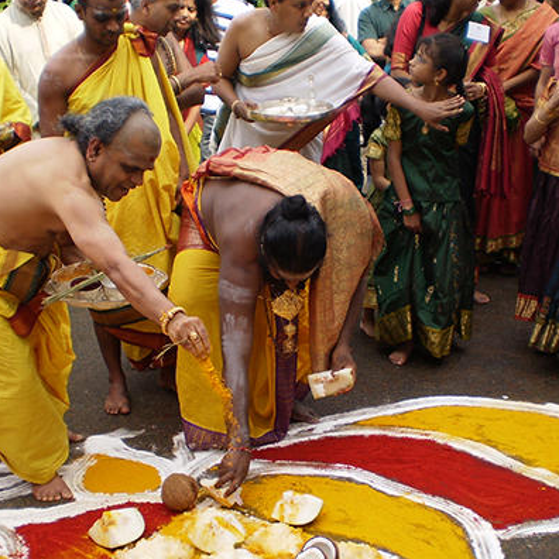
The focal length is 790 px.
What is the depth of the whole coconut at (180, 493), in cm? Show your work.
Endpoints: (179, 473), (179, 512)
Physical span ≈ 16.5 cm
Span in pixels = 512 - 473 = 39 px
Distance from the camera = focal length * physical span / span in pixels = 790 * 16.5 / 39 = 334.2 cm
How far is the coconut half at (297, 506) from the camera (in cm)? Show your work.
Endpoints: (273, 508), (322, 508)
Physical span ≈ 20.2 cm
Span in pixels = 322 - 273 = 49 px
Distance from the camera = focal length * physical span / span in pixels = 790 * 20.2 / 49 = 325.7 cm
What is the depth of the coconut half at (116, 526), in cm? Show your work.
Endpoints: (89, 529), (145, 528)
Physical span ≈ 22.2 cm
Span in pixels = sqrt((145 - 89)^2 + (529 - 528)^2) = 56 px
Distance from the camera = focal length * physical span / span in pixels = 790 * 22.2 / 56 = 313.2 cm
